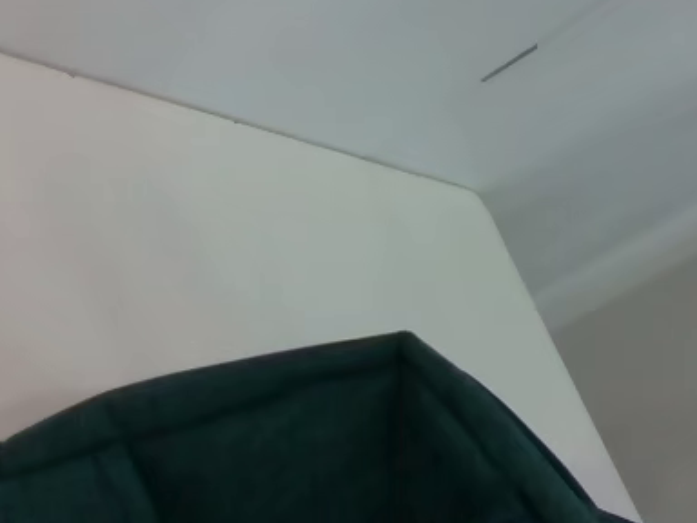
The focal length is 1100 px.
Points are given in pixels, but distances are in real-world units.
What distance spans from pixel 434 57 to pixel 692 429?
0.97 m

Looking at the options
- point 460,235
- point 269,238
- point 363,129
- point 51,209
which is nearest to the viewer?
point 51,209

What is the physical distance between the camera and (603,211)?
113.7 cm

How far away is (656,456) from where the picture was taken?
1.49 metres

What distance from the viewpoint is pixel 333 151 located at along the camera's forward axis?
745 mm

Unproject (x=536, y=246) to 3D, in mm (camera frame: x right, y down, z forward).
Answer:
(200, -17, 1171)

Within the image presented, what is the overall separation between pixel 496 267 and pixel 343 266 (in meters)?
0.26

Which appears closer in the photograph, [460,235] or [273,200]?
[273,200]

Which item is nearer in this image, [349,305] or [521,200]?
[349,305]

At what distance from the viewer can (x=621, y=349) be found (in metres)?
1.51

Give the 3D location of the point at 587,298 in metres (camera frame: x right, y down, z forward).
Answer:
(0.318, 0.050, 1.459)

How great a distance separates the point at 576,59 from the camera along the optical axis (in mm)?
741

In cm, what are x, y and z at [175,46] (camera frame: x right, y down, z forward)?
(-8.4, -10.5, 54.8)

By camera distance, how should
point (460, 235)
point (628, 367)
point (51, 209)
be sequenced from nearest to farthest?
point (51, 209)
point (460, 235)
point (628, 367)

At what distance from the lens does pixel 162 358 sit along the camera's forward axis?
0.49 m

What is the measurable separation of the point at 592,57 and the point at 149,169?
0.34 meters

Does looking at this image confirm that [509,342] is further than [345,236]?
Yes

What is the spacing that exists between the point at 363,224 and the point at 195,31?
22.6 centimetres

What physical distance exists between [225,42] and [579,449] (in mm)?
468

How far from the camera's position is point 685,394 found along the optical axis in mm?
1469

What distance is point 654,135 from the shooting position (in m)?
0.96

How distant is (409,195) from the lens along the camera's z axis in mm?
825

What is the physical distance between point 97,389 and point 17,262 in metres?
0.06
